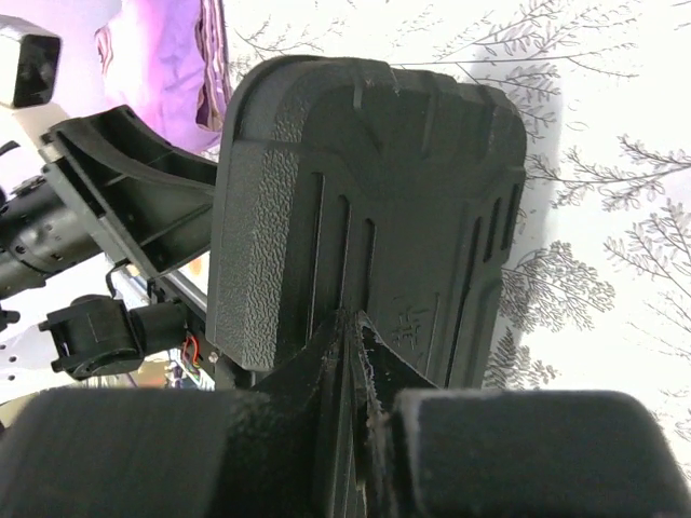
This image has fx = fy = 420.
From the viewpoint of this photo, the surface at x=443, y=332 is 202 mm away.
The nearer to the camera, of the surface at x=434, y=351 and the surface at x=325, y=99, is the surface at x=325, y=99.
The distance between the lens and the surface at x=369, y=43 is 306 mm.
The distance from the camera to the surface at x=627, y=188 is 212 mm.
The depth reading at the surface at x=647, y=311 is 214 mm.
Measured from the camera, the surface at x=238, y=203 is 129 mm away.
